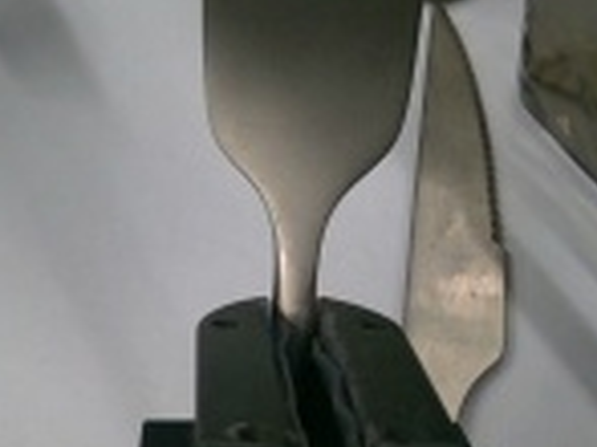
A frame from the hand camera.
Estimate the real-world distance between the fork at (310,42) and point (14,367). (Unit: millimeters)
138 mm
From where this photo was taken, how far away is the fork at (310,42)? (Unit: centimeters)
9.5 cm
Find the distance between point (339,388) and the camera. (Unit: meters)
0.085 m
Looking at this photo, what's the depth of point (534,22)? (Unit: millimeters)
191 mm
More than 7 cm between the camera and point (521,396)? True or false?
true
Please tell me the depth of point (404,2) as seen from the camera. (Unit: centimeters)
9.6 cm
